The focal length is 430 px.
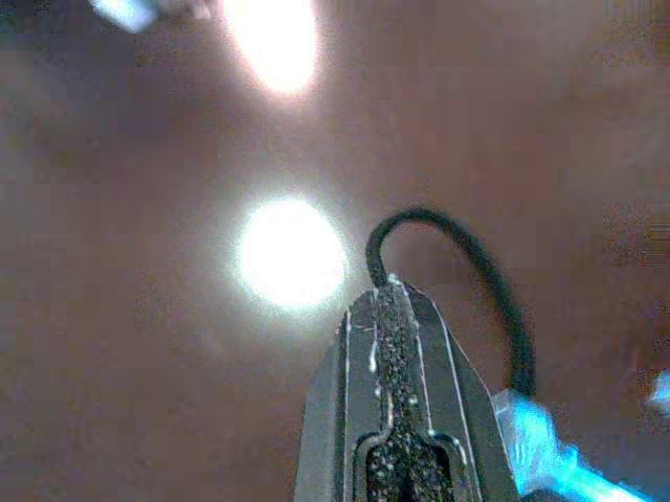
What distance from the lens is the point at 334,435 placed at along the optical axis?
6.6cm

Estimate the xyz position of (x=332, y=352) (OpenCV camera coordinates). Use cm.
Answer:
(-0.1, 2.1, 8.4)

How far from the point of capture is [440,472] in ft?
0.205

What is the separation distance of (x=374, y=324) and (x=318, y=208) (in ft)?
0.287

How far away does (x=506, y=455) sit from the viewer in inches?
2.54

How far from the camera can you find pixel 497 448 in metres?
0.065

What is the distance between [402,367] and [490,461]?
0.020m

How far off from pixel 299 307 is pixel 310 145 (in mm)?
77

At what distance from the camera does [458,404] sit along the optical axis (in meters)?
0.069

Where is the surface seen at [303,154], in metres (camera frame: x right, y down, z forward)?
(-0.015, -0.040, 0.182)

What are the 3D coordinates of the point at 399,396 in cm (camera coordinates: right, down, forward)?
(1.0, 2.5, 7.1)

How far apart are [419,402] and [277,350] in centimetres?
7.4

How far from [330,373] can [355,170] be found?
11.1 cm

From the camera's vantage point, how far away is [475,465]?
6.1 cm

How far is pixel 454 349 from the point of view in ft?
0.266

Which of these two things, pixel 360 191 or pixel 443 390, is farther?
pixel 360 191

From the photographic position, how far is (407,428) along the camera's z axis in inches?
2.61

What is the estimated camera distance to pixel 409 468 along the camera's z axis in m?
0.063

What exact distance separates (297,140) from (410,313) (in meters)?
0.120
